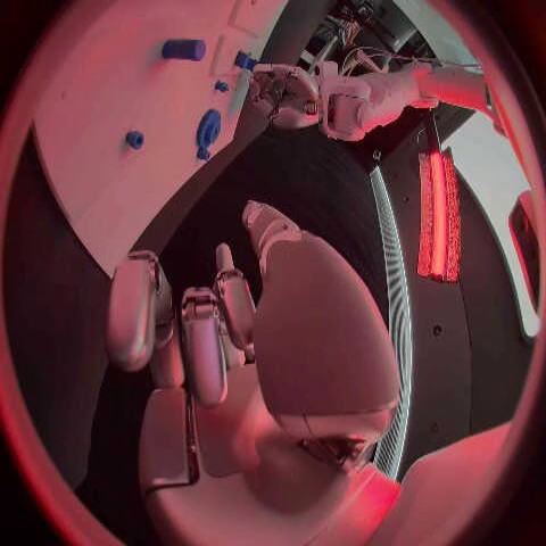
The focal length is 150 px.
[INFO] the surface at <314, 189> z distance from camera: 130 cm
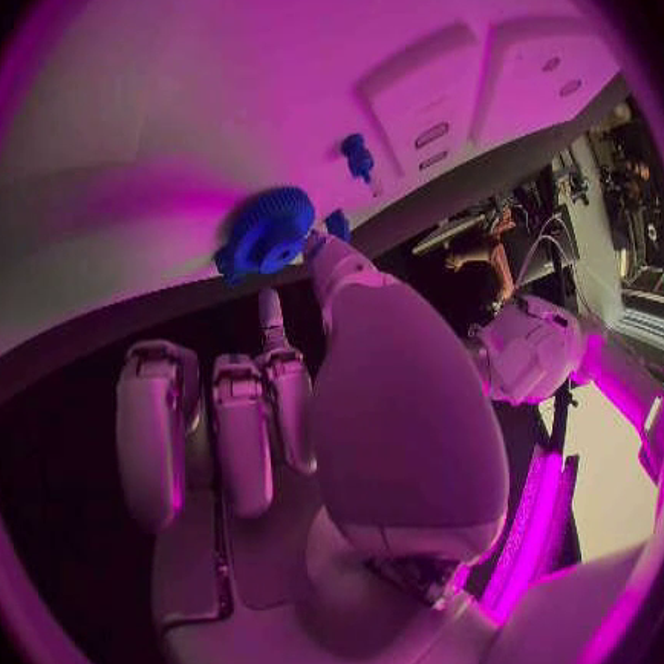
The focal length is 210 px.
[INFO] the surface at <426, 170> z distance from camera: 15 cm
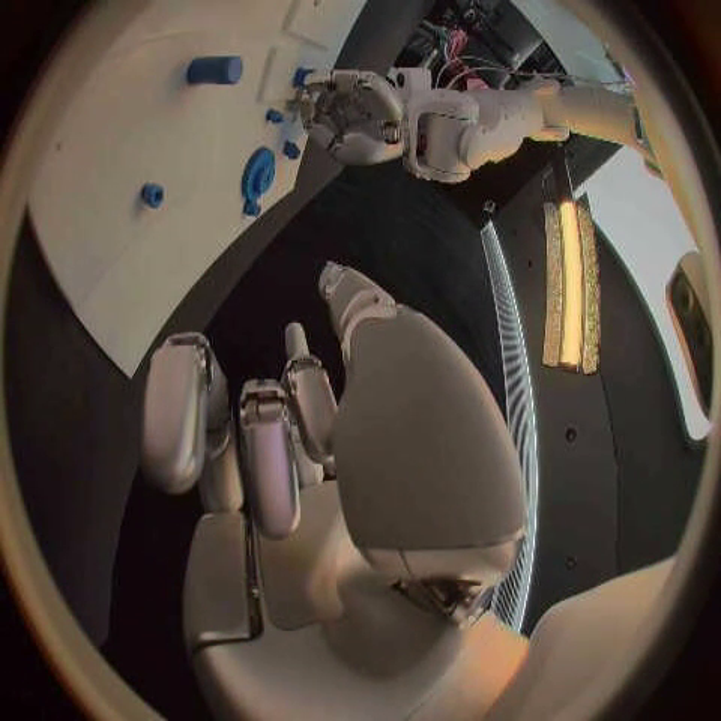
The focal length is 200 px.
[INFO] the surface at <359, 229> z distance from camera: 113 cm
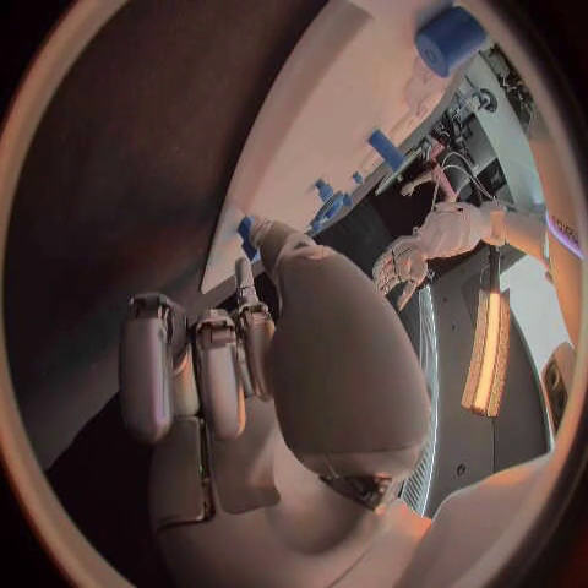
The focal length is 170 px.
[INFO] the surface at <275, 177> z distance from camera: 8 cm
